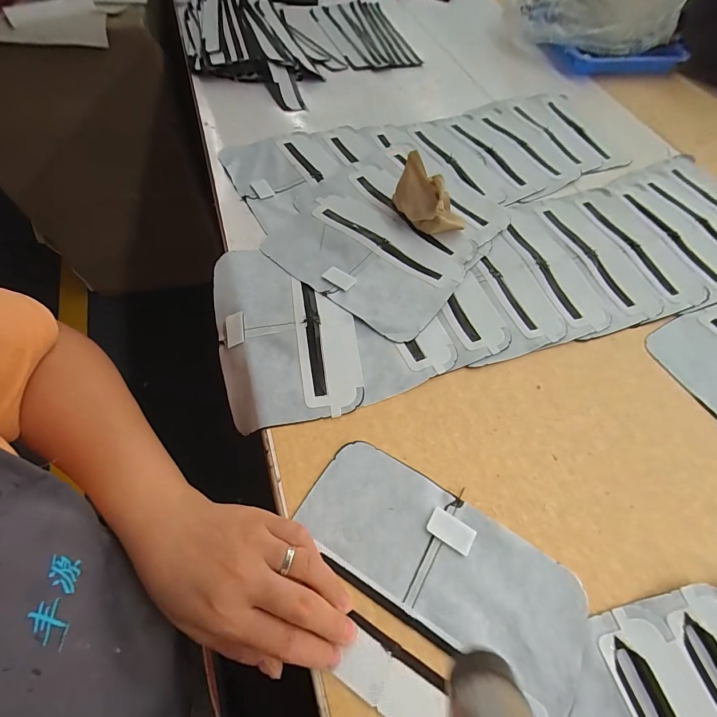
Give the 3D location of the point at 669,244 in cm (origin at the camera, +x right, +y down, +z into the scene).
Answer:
(36.0, -13.3, 41.7)

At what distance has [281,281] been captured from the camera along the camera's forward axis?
14.05 inches

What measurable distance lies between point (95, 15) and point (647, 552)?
1.088 metres

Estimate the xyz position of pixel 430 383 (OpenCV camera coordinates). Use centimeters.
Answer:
(6.3, 2.2, 31.8)

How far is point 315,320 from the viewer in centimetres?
33.1

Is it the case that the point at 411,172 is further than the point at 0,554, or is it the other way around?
the point at 411,172

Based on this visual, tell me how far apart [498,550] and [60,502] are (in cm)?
27.2

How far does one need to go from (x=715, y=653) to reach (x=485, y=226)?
395 millimetres

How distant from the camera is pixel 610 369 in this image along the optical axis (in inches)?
13.25

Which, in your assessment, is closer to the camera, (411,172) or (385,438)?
(385,438)

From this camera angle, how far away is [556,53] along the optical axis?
2.059ft

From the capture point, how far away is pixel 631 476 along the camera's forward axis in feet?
0.947

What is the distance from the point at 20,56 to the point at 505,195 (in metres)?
1.067

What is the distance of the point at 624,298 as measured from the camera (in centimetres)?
38.0

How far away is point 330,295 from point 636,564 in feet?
1.052

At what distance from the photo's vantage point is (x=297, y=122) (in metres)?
0.522

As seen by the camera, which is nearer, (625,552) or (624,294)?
(625,552)

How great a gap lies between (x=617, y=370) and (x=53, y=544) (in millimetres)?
433

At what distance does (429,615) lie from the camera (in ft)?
0.762

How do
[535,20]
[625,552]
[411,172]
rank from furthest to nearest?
[535,20], [411,172], [625,552]

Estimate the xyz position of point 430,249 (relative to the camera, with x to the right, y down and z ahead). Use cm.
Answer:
(7.7, -11.8, 38.8)

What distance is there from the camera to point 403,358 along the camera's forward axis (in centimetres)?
32.5

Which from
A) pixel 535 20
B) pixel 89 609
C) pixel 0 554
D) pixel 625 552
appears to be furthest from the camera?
pixel 535 20
